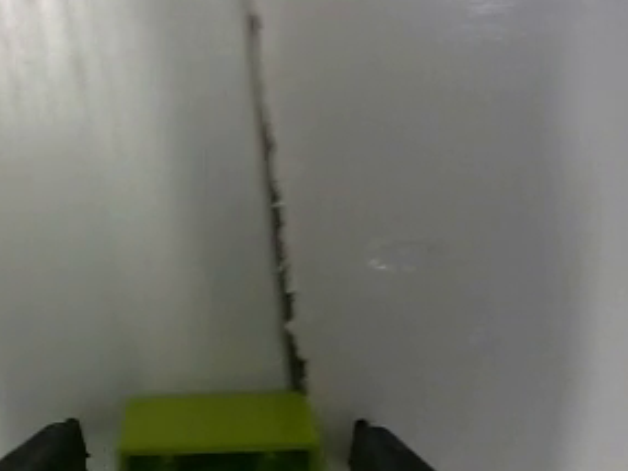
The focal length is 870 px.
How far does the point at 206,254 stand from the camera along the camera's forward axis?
0.14 m

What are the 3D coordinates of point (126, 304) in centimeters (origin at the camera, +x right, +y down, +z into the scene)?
(-3.2, 1.2, 14.5)

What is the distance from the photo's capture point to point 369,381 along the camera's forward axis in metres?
0.15

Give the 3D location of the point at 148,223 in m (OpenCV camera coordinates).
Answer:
(-0.027, -0.002, 0.142)

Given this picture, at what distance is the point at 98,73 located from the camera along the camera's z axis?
13.6 centimetres

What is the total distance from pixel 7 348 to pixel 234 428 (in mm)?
42

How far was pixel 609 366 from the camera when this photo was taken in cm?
15.6

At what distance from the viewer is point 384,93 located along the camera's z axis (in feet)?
0.45

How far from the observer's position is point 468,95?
14.0cm

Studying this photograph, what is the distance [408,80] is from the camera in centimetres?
13.8

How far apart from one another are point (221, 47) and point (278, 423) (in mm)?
60

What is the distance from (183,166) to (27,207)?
1.03 inches

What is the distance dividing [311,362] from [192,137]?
1.68 inches

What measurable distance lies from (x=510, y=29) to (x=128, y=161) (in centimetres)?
6.3

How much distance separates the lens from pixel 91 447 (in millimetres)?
149

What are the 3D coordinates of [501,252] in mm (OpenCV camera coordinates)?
(31, 3, 147)

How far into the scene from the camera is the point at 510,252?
0.15m

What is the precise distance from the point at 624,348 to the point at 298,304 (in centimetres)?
5.9
